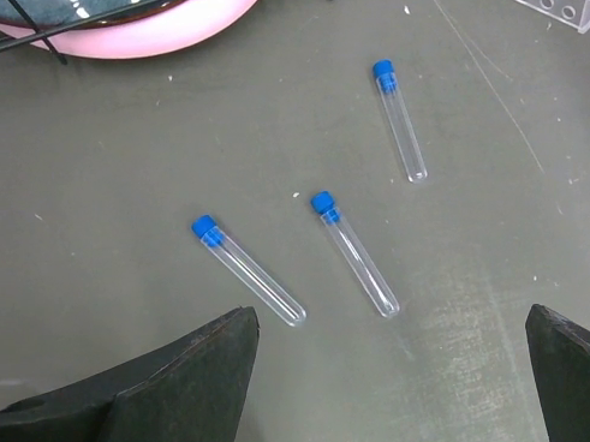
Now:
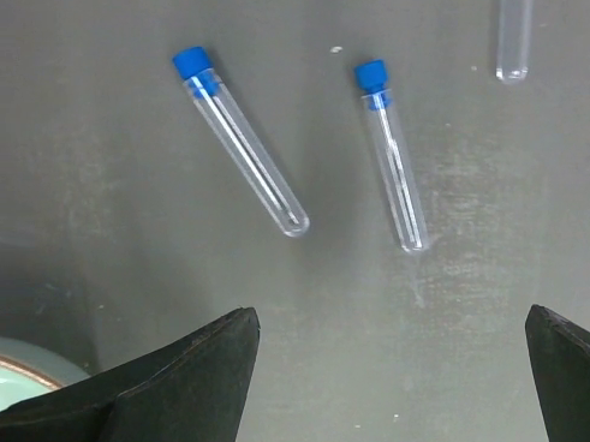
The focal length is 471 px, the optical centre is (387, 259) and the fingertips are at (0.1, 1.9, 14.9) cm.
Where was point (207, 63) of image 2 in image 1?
[212, 223]
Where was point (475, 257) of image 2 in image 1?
[441, 310]
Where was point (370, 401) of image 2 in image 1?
out of view
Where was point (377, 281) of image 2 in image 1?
[372, 348]
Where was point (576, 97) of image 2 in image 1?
[471, 179]
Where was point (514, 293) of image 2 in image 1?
[485, 331]
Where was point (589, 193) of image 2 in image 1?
[511, 239]
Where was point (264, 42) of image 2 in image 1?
[248, 203]
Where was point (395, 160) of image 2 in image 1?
[355, 253]
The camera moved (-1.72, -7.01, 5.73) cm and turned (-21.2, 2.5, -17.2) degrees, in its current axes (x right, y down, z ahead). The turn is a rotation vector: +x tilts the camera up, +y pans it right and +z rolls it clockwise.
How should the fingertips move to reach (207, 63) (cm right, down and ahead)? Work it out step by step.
In image 1: (212, 223)
Lens distortion: small
Without the rotation = (212, 223) rotated by (21.2, -2.5, 17.2) degrees = (214, -31)
Parallax in y = -31 − 63 = -94 px
Pixels from centre = -31 − 259 = -290 px
Depth = (focal length × move down − pixels from centre × move ahead) ÷ parallax = (471 × (-7.01) − (-290) × 5.73) ÷ (-94) = (-3301.71 − (-1661.7)) ÷ (-94) = -1640.01 ÷ (-94) = 17.4 cm
Right of the camera = (x − centre x) × depth ÷ focal length = (207 − 387) × 17.4 ÷ 471 = -6.6 cm
Down from the camera = (y − centre y) × depth ÷ focal length = (63 − 259) × 17.4 ÷ 471 = -7.2 cm
Offset = (right, down, depth) − fingertips = (-6.6, -7.2, 17.4) − (0.1, 1.9, 14.9) = (-6.7, -9.1, 2.5) cm
Between the fingers? no
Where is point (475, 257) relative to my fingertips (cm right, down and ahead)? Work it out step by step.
In image 1: (441, 310)
Lens distortion: small
Without the rotation = (441, 310) rotated by (21.2, -2.5, 17.2) degrees = (430, 147)
Parallax in y = 147 − 257 = -110 px
Pixels from centre = 147 − 259 = -112 px
Depth = (focal length × move down − pixels from centre × move ahead) ÷ parallax = (471 × (-7.01) − (-112) × 5.73) ÷ (-110) = (-3301.71 − (-641.76)) ÷ (-110) = -2659.95 ÷ (-110) = 24.2 cm
Right of the camera = (x − centre x) × depth ÷ focal length = (475 − 387) × 24.2 ÷ 471 = 4.5 cm
Down from the camera = (y − centre y) × depth ÷ focal length = (257 − 259) × 24.2 ÷ 471 = -0.1 cm
Offset = (right, down, depth) − fingertips = (4.5, -0.1, 24.2) − (0.1, 1.9, 14.9) = (4.4, -2.0, 9.3) cm
Between the fingers? no
